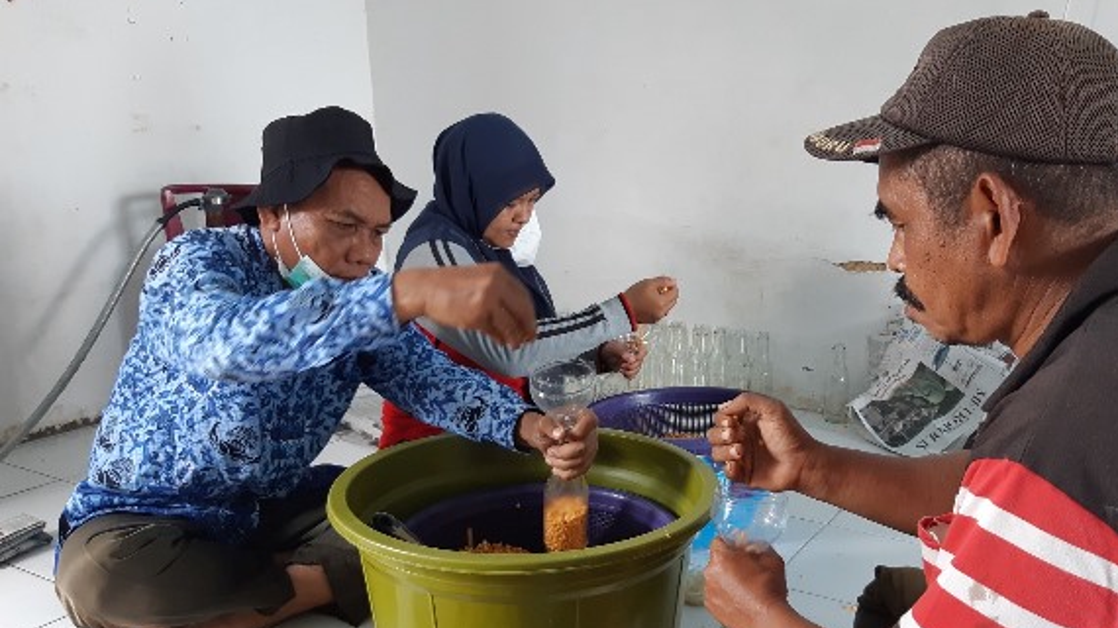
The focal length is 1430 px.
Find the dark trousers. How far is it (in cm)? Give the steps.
Location: (199, 568)
Edge pixels: (57, 579), (355, 556)
Apparent size = √((355 - 57)² + (579 - 556)²) = 299 px
Physical size ≈ 45.2 cm
Distance = focal length × physical size / apparent size = 1430 × 45.2 / 299 = 216.2 cm
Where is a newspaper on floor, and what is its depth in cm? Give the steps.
Location: (928, 391)
Edge pixels: (863, 424), (1011, 352)
Apparent size = √((1011 - 863)² + (424 - 352)²) = 165 px
Physical size ≈ 37.0 cm
Distance = focal length × physical size / apparent size = 1430 × 37.0 / 165 = 320.7 cm
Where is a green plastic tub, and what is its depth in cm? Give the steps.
Location: (528, 605)
Edge pixels: (332, 523), (677, 621)
Apparent size = √((677 - 332)² + (621 - 523)²) = 359 px
Physical size ≈ 49.4 cm
Distance = focal length × physical size / apparent size = 1430 × 49.4 / 359 = 196.8 cm
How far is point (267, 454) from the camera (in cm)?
219.9
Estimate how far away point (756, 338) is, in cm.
354.1
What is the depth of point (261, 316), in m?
1.85
